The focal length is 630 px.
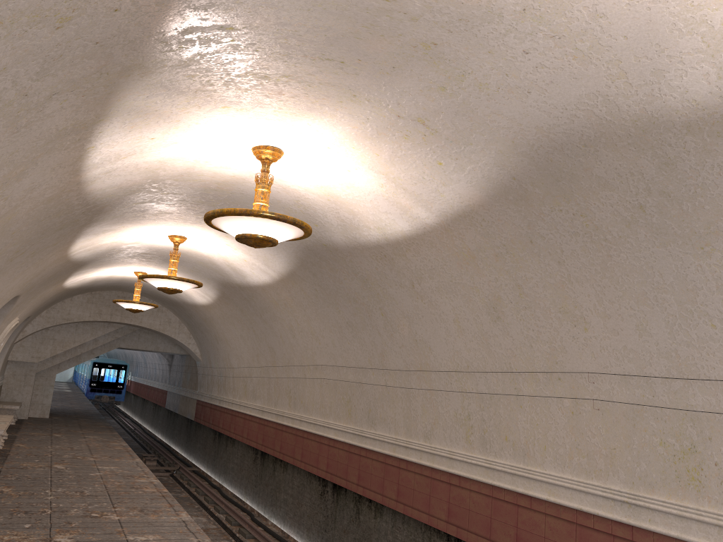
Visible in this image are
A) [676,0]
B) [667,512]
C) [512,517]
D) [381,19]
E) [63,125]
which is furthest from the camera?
[512,517]

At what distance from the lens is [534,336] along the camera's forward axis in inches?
235

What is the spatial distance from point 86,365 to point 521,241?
133ft

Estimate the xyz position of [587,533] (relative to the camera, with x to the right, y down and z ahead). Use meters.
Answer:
(1.97, 2.28, 5.45)

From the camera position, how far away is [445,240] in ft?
20.7

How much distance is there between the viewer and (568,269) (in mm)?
5262

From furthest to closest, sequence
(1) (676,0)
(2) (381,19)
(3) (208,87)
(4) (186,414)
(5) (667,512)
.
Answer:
(4) (186,414), (5) (667,512), (3) (208,87), (2) (381,19), (1) (676,0)

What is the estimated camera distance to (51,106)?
363 cm

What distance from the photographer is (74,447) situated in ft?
44.7

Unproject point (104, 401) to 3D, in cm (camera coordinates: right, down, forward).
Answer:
(-1497, 758, 3642)

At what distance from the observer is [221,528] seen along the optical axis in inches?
487

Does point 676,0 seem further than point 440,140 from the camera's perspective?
No

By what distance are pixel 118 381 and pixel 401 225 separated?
3448 cm

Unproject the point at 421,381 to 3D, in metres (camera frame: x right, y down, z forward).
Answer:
(0.77, 1.41, 8.01)

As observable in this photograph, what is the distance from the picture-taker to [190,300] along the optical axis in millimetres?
16249

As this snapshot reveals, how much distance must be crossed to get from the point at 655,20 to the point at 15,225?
543cm

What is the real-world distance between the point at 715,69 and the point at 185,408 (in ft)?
68.4

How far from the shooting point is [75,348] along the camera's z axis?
769 inches

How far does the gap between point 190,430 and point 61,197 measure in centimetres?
1624

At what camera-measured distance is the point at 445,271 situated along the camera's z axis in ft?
21.9

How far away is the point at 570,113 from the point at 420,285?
11.3 ft

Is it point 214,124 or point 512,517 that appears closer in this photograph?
point 214,124

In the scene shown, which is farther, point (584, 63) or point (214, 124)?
point (214, 124)
